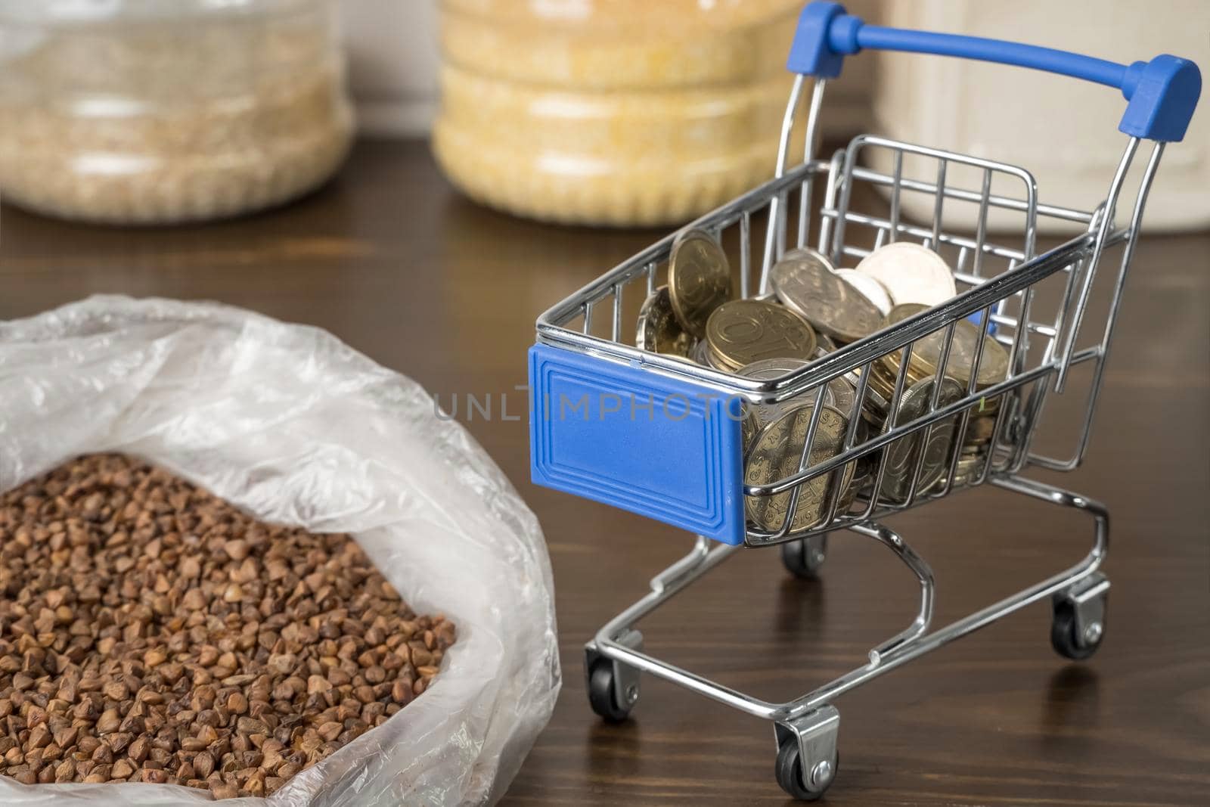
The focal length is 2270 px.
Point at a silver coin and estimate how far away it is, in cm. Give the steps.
Position in the image: (919, 441)
Endpoints: (897, 502), (947, 377)
Apparent size = sqrt((947 - 897)^2 + (502 - 377)^2) = 135 px
Actual size ≈ 2.3 cm
Depth = focal length * actual size / apparent size = 2270 * 2.3 / 135 = 38.7 cm
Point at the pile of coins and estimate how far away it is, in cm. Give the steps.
Position in the image: (814, 335)
Endpoints: (661, 288), (988, 451)
Apparent size = sqrt((988 - 661)^2 + (451 - 288)^2) = 365 px
Actual size ≈ 6.4 cm
Depth = focal length * actual size / apparent size = 2270 * 6.4 / 365 = 39.8 cm
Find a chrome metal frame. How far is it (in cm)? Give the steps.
Position in the image: (983, 294)
Endpoints: (712, 696), (1007, 163)
Apparent size = sqrt((1007 - 712)^2 + (696 - 163)^2) = 609 px
Actual size ≈ 11.0 cm
Depth = focal length * actual size / apparent size = 2270 * 11.0 / 609 = 41.0 cm
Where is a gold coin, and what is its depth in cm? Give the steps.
Position in the image: (786, 464)
Endpoints: (774, 530), (824, 407)
Apparent size = sqrt((824 - 774)^2 + (530 - 407)^2) = 133 px
Actual size ≈ 2.2 cm
Depth = focal length * actual size / apparent size = 2270 * 2.2 / 133 = 37.5 cm
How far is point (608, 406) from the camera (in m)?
0.371
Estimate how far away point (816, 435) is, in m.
0.378
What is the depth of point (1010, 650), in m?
0.436
